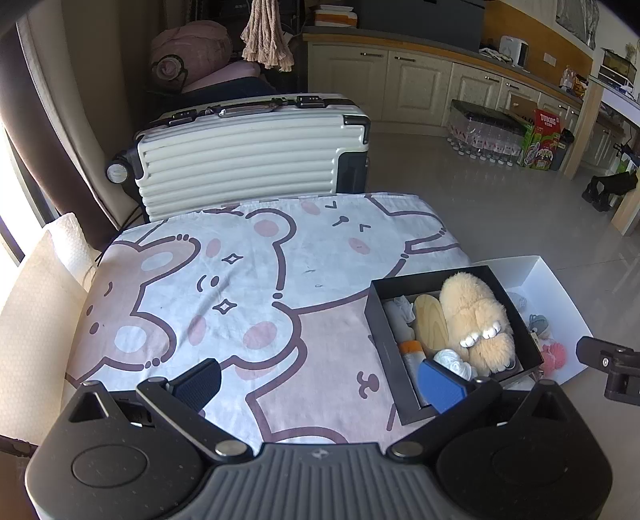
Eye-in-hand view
the depth at the point at (442, 211) (inches)? Just the number.
=> 35.2
Find out if the point at (409, 195) is farther than 10 inches from the camera
=> Yes
Estimate the camera's range to the point at (159, 69). Report lengths in inches. Just the number.
=> 19.4
Work out how far the point at (113, 304) is from the point at (73, 243). Report lengths in inches. Just the number.
=> 6.4
Can you tell me whether the point at (113, 304) or the point at (420, 190) is closer to the camera?
=> point at (113, 304)
Checking: how far is the point at (73, 243) from my camera right now (inches)? Just the number.
=> 16.5
Checking: how far is the point at (320, 362) from my camera right now (inches)? Just the number.
=> 14.4
How far does the point at (442, 211) sit from the point at (420, 190) (inches)? Just the number.
=> 5.0
